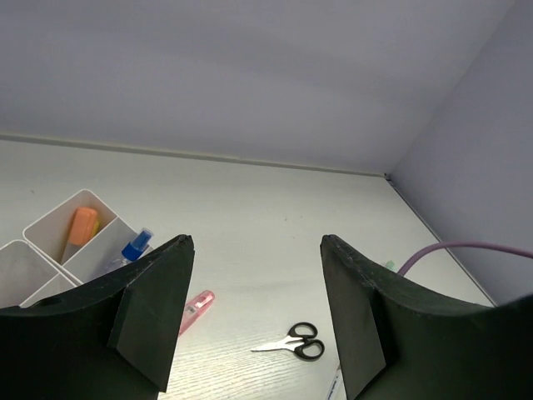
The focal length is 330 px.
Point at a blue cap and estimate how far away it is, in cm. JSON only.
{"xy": [136, 247], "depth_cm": 39.8}
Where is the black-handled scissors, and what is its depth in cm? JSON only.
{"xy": [301, 343], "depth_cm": 49.6}
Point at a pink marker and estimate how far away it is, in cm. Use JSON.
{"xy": [201, 303], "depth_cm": 47.4}
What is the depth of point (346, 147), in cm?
94.9
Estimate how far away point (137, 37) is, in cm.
58.4
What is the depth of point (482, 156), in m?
0.837
